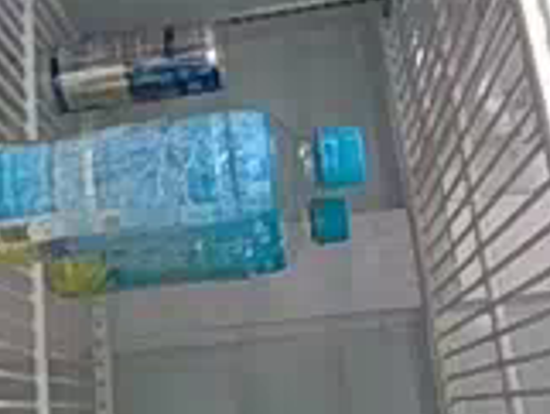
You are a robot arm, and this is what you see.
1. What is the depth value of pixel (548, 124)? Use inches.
Somewhere near 12.4 in.
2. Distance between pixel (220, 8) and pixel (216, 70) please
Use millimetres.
Roughly 153 mm.
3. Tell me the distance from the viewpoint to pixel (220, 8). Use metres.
It's 0.667 m away.
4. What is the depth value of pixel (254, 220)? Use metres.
Roughly 0.370 m.
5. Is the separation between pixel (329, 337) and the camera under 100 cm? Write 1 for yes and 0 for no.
1
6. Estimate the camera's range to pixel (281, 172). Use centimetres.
37.5 cm or so.
